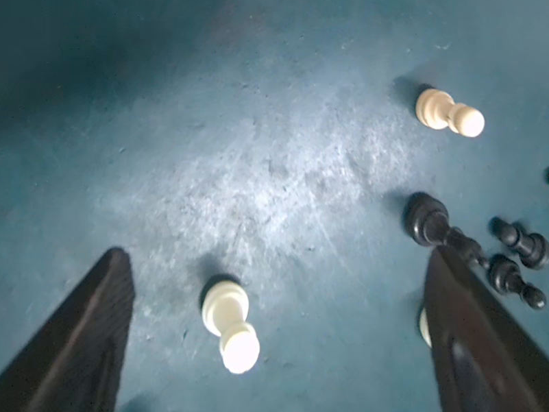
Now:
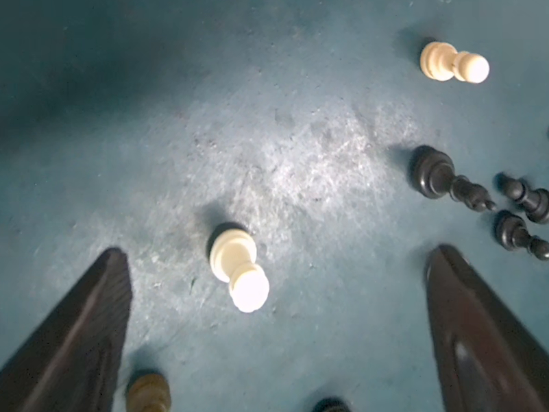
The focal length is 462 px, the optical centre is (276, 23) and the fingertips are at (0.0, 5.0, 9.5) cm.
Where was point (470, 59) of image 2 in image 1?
[465, 113]
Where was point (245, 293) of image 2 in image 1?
[235, 356]
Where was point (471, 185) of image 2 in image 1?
[464, 239]
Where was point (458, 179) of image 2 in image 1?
[451, 232]
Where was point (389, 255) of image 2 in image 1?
[382, 301]
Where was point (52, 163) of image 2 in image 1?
[44, 221]
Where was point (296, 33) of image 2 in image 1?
[291, 85]
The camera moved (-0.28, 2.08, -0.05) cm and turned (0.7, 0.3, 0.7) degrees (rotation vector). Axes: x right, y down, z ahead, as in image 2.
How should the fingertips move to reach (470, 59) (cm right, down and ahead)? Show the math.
Match in image 1: (465, 113)
Lens distortion: small
Without the rotation = (465, 113) rotated by (-0.7, -0.3, -0.7) degrees = (464, 116)
Parallax in y = 116 − 59 = 57 px
Pixels from centre = 116 − 23 = 93 px
Depth = (focal length × move down − pixels from centre × move ahead) ÷ parallax = (462 × 2.08 − 93 × (-0.05)) ÷ 57 = (960.96 − (-4.65)) ÷ 57 = 965.61 ÷ 57 = 16.9 cm
Right of the camera = (x − centre x) × depth ÷ focal length = (470 − 276) × 16.9 ÷ 462 = 7.1 cm
Down from the camera = (y − centre y) × depth ÷ focal length = (59 − 23) × 16.9 ÷ 462 = 1.3 cm
Offset = (right, down, depth) − fingertips = (7.1, 1.3, 16.9) − (0.0, 5.0, 9.5) = (7.1, -3.7, 7.4) cm
Between the fingers? no
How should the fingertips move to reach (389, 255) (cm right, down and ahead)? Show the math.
Match in image 1: (382, 301)
Lens distortion: small
Without the rotation = (382, 301) rotated by (-0.7, -0.3, -0.7) degrees = (384, 307)
Parallax in y = 307 − 255 = 52 px
Pixels from centre = 307 − 23 = 284 px
Depth = (focal length × move down − pixels from centre × move ahead) ÷ parallax = (462 × 2.08 − 284 × (-0.05)) ÷ 52 = (960.96 − (-14.2)) ÷ 52 = 975.16 ÷ 52 = 18.8 cm
Right of the camera ≈ 4.6 cm
Down from the camera ≈ 8.9 cm
Offset = (right, down, depth) − fingertips = (4.6, 8.9, 18.8) − (0.0, 5.0, 9.5) = (4.6, 3.9, 9.3) cm
Between the fingers? no
